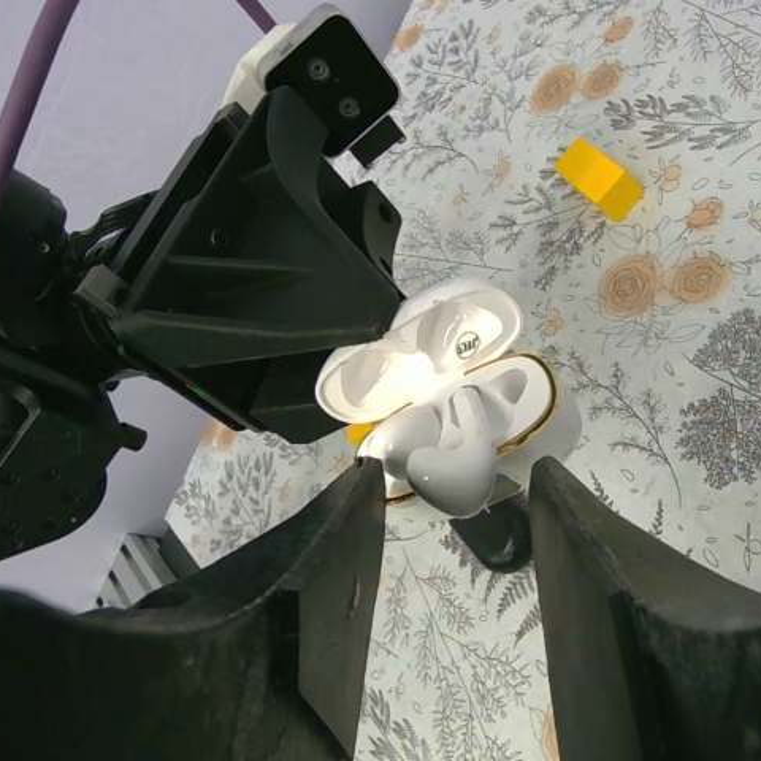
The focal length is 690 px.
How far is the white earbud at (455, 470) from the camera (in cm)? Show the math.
Real size ≈ 2.2 cm
Edges: (431, 505), (488, 423)
Apparent size = sqrt((488 - 431)^2 + (505 - 423)^2) = 100 px
Distance = focal length * real size / apparent size = 690 * 2.2 / 100 = 15.2 cm
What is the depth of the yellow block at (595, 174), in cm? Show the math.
Real size ≈ 5.4 cm
Edges: (568, 151), (633, 207)
Apparent size = sqrt((633 - 568)^2 + (207 - 151)^2) = 86 px
Distance = focal length * real size / apparent size = 690 * 5.4 / 86 = 43.3 cm
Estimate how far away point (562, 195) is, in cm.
44.8
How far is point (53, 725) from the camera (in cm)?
3.5
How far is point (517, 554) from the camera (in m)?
0.367
